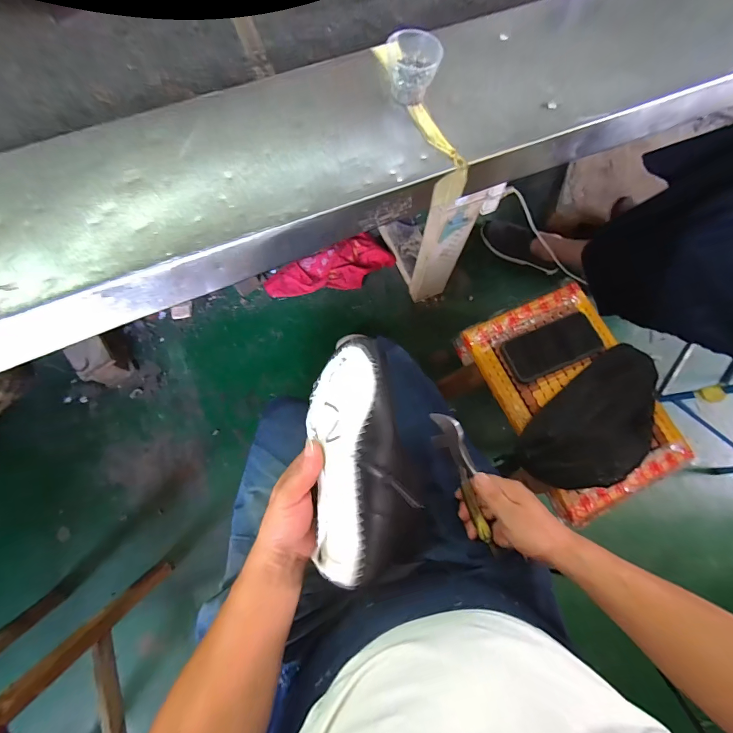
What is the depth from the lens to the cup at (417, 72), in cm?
43.1
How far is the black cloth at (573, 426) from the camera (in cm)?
56.8
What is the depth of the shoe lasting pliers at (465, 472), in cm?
44.9
